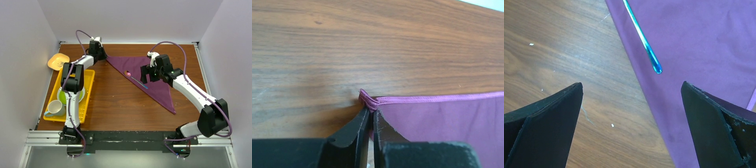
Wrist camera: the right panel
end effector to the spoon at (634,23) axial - 0.15 m
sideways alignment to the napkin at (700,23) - right: 0.10 m
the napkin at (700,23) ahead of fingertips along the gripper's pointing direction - 0.14 m
